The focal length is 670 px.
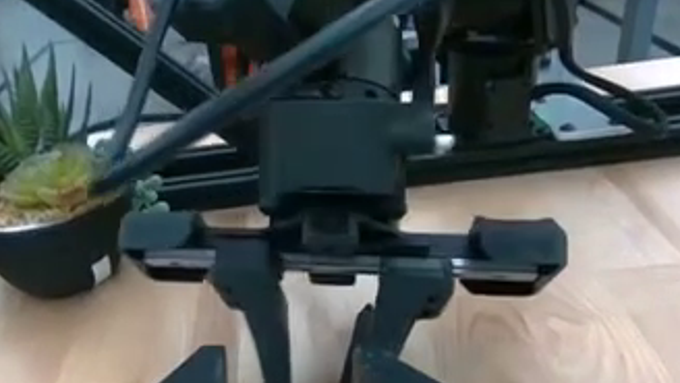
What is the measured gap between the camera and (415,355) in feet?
1.056

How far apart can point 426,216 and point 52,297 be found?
237 mm

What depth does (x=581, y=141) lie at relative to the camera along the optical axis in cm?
47.3

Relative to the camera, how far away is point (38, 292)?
375mm

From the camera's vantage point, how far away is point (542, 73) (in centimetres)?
48.7

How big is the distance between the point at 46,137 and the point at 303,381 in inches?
8.48

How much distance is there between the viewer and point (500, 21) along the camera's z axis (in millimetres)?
438

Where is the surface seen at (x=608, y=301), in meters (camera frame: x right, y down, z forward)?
(0.129, 0.055, 0.351)

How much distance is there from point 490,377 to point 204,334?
0.143m

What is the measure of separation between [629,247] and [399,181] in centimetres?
19.3

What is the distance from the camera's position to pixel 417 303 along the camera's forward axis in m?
0.278

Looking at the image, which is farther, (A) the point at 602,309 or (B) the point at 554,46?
(B) the point at 554,46

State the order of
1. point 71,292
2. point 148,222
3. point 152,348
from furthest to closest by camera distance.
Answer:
point 71,292 > point 152,348 > point 148,222

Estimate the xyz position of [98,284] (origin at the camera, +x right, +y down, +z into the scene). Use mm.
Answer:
(-146, 56, 386)

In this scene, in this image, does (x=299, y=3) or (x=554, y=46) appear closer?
(x=299, y=3)

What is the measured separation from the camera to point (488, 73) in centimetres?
45.8

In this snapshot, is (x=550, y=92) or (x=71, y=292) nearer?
(x=71, y=292)

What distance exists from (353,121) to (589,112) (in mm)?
290

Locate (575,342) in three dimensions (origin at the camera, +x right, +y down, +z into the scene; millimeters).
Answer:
(106, 70, 324)

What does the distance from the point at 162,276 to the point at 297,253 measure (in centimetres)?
8.2

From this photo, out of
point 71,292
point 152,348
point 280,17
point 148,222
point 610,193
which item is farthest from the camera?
point 610,193

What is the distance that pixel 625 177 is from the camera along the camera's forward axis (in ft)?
1.522

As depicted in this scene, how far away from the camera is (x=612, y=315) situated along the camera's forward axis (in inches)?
13.37
